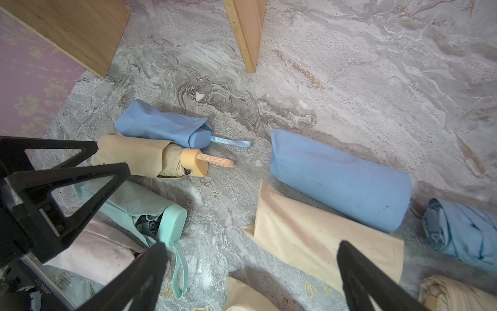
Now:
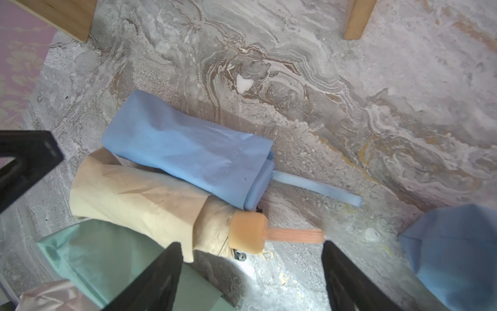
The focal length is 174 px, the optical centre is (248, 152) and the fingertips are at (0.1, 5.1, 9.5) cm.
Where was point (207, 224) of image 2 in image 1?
[170, 154]
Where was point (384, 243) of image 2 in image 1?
[264, 166]
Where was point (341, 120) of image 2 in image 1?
[245, 110]
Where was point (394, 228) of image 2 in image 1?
[268, 158]
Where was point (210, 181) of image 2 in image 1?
[173, 132]
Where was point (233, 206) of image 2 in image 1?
[184, 147]
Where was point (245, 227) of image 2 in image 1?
[188, 152]
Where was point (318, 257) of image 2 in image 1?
[233, 179]
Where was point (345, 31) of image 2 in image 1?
[246, 69]
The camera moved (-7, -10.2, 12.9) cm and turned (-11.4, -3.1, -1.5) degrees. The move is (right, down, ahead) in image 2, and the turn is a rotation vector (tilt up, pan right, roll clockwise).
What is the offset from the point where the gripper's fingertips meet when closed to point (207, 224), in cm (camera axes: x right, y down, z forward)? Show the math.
Same point in image 1: (170, 154)
Lens distortion: small
With the camera's turn undone = (170, 154) rotated by (11.4, 3.1, 1.5) degrees = (180, 117)
Shift in y = 117 − 224 = -107 px
Pixels from centre = 117 − 152 = -35 px
Depth = (focal length × move down − pixels from centre × move ahead) / shift = (174 × (-10.2) − (-35) × 12.9) / (-107) = (-1774.8 − (-451.5)) / (-107) = -1323.3 / (-107) = 12.4 cm
Right of the camera ≈ -2.9 cm
Down from the camera ≈ 4.7 cm
From the fingertips = (right, down, depth) − fingertips = (-2.9, 4.7, 12.4) − (0.1, 5.1, 9.5) = (-3.0, -0.4, 2.9) cm
Would closing now pinch that exact spot? no
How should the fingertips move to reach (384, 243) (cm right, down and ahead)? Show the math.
Same point in image 1: (264, 166)
Lens distortion: small
With the camera's turn undone = (264, 166) rotated by (11.4, 3.1, 1.5) degrees = (274, 132)
Shift in y = 132 − 243 = -111 px
Pixels from centre = 132 − 152 = -20 px
Depth = (focal length × move down − pixels from centre × move ahead) / shift = (174 × (-10.2) − (-20) × 12.9) / (-111) = (-1774.8 − (-258)) / (-111) = -1516.8 / (-111) = 13.7 cm
Right of the camera ≈ 10.8 cm
Down from the camera ≈ 6.6 cm
From the fingertips = (right, down, depth) − fingertips = (10.8, 6.6, 13.7) − (0.1, 5.1, 9.5) = (10.7, 1.5, 4.2) cm
Would closing now pinch that exact spot? no
